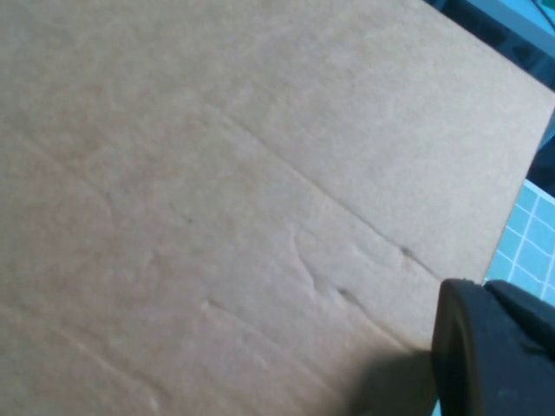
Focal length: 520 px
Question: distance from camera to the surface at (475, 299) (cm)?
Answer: About 10.8 cm from the camera.

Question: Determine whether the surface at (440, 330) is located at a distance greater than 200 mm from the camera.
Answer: No

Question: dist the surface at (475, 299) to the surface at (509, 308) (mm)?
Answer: Around 7 mm.

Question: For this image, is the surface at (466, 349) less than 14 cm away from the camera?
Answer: Yes

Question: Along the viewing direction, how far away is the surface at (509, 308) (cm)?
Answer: It's 10.3 cm away.

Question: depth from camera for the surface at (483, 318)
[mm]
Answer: Maybe 97 mm.

